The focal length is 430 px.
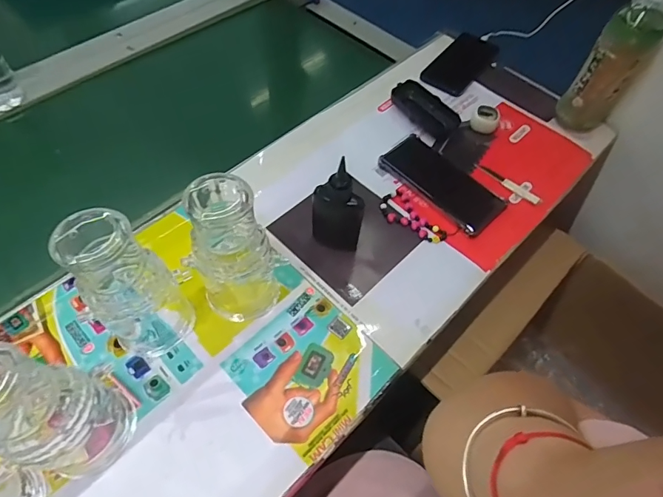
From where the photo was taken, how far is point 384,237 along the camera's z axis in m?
0.536

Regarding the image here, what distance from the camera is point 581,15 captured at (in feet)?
2.742

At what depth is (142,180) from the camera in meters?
0.853

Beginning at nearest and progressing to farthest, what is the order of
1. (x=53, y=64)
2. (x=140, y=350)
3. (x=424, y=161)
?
(x=140, y=350), (x=424, y=161), (x=53, y=64)

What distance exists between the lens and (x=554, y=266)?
685 millimetres

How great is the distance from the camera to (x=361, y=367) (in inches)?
17.63

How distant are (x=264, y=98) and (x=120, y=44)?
30.5 centimetres

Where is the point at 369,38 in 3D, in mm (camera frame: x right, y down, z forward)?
(76, -417, 858)

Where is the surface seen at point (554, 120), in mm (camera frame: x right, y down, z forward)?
(340, -194, 658)

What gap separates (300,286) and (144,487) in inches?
9.45

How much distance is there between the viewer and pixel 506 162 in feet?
1.976

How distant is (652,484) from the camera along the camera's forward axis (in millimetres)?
119

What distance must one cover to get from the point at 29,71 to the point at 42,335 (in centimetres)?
44.5

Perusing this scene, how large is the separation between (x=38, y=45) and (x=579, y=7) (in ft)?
3.798

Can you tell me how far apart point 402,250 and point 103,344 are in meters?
0.349

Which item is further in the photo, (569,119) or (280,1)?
(280,1)

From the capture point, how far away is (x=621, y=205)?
80.9 cm

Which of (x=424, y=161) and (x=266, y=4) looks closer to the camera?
(x=424, y=161)

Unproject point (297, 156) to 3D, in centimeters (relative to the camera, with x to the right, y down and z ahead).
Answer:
(-4.6, -12.7, 59.4)

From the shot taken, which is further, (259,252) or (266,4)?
(266,4)

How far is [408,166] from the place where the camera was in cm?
59.1

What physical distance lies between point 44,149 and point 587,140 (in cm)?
84.6

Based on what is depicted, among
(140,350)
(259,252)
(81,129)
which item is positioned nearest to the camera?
(259,252)
